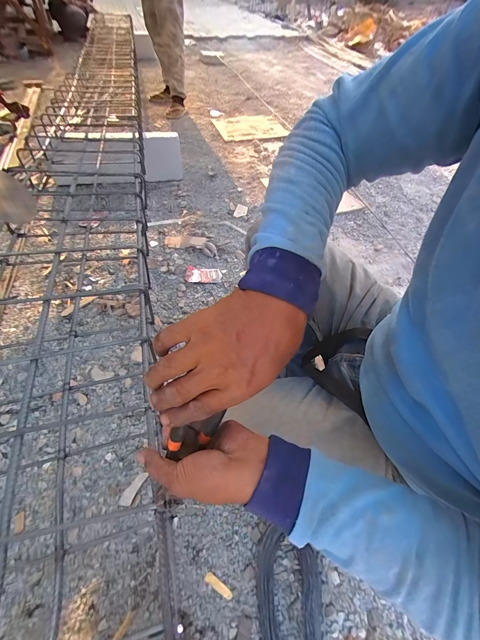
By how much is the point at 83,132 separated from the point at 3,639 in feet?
5.357

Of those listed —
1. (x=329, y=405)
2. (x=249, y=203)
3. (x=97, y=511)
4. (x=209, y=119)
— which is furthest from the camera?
(x=209, y=119)

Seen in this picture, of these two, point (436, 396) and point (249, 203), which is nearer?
point (436, 396)

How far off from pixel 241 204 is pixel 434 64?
1.189 meters

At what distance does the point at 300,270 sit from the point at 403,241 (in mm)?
1266

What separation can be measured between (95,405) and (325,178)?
73.1 cm

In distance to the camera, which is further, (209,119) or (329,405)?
(209,119)

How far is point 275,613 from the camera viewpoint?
0.503 meters

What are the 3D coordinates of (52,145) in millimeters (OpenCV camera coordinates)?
(-704, -655, 1057)

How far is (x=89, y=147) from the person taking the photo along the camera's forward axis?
112.1cm

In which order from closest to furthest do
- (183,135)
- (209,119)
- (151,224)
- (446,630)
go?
(446,630) < (151,224) < (183,135) < (209,119)

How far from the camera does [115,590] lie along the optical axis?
512 mm

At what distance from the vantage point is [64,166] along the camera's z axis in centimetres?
111.1

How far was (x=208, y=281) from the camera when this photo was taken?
1.006 meters

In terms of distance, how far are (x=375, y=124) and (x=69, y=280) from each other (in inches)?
40.46

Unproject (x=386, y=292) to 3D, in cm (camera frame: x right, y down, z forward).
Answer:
(26.7, -5.1, 51.4)

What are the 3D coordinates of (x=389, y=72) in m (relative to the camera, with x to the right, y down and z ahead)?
(0.123, -0.204, 0.232)

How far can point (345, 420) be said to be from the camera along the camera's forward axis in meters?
0.401

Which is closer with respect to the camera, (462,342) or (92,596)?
(462,342)

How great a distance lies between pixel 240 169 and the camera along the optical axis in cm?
157.8

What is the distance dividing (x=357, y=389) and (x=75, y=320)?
0.831 metres

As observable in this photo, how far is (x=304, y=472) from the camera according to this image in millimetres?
255

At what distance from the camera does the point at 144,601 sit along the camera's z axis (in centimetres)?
50.8
